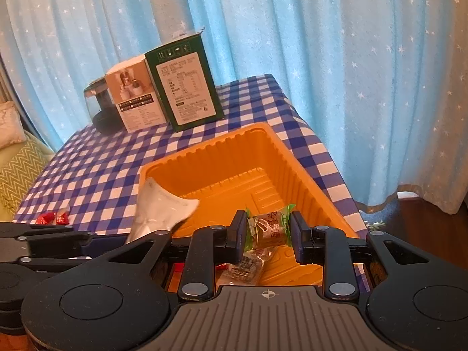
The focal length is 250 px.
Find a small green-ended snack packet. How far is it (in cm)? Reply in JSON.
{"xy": [267, 229], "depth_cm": 13.5}
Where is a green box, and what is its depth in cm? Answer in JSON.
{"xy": [178, 66], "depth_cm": 48.2}
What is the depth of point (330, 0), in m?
0.634
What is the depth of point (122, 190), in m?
0.429
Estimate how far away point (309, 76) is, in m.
0.830
